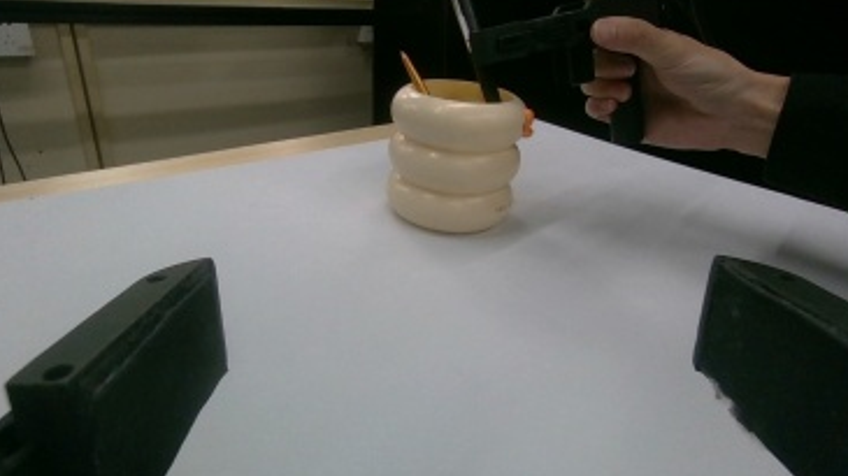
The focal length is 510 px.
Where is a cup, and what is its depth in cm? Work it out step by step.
Pixel: (458, 133)
Opposite edges: (388, 149), (518, 163)
Apparent size = √((518 − 388)² + (163 − 149)²) = 131 px
True size ≈ 9.7 cm
Distance = focal length × true size / apparent size = 510 × 9.7 / 131 = 37.8 cm
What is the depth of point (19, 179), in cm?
126.9
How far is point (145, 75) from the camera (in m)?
1.400
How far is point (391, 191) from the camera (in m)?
0.400
